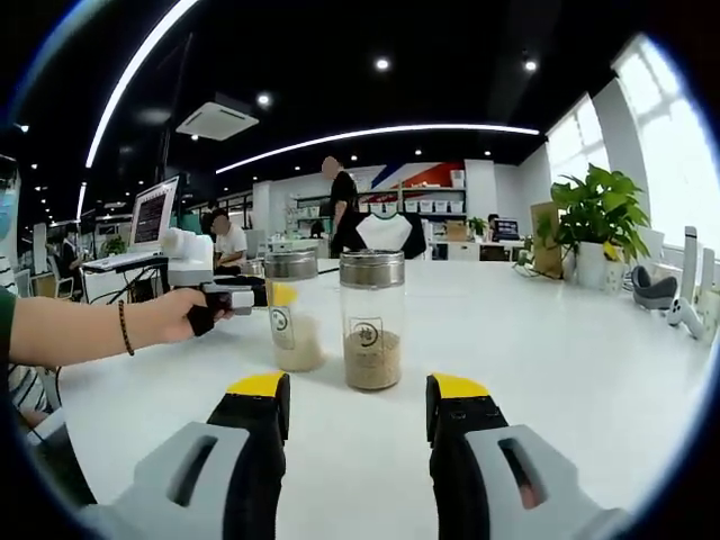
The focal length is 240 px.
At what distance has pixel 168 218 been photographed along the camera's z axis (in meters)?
0.545

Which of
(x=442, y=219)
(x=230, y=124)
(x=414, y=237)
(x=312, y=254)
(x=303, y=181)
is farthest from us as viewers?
(x=303, y=181)

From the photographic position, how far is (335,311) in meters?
0.415

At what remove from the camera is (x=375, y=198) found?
5.274 metres

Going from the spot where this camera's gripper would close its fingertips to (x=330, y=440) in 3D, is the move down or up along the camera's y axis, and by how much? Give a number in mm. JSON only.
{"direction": "down", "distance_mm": 64}

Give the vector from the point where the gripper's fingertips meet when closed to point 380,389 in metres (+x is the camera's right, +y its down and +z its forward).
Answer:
(0.009, 0.053, 0.066)

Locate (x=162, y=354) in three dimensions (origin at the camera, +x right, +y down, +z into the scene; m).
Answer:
(-0.257, 0.113, 0.217)

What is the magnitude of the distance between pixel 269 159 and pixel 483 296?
5.701 m

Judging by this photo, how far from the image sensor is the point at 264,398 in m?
0.079

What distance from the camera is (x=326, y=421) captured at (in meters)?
0.154

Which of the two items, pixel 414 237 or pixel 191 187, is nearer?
pixel 414 237

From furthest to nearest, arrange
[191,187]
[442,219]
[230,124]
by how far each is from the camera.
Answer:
1. [442,219]
2. [230,124]
3. [191,187]

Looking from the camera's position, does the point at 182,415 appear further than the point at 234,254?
No

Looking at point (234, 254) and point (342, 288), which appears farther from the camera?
point (234, 254)

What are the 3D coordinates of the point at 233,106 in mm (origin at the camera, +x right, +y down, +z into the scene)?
(-1533, -2005, 2105)

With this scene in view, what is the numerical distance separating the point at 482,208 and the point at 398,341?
520.4 cm

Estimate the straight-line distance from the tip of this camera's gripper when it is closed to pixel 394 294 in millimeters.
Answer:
67

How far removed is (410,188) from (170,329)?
17.323 feet

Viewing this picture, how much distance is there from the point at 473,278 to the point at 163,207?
997 mm

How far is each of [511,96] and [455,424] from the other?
3886 millimetres

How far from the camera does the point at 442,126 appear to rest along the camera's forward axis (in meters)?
3.103

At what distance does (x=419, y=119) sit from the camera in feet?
10.950

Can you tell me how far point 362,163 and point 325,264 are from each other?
16.287 ft

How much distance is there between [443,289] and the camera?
0.536 meters

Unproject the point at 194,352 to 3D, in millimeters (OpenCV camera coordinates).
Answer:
(-212, 108, 239)

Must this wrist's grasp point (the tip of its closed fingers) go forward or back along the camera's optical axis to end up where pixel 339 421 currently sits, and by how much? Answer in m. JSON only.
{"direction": "forward", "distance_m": 0.026}

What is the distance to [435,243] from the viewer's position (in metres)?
2.619
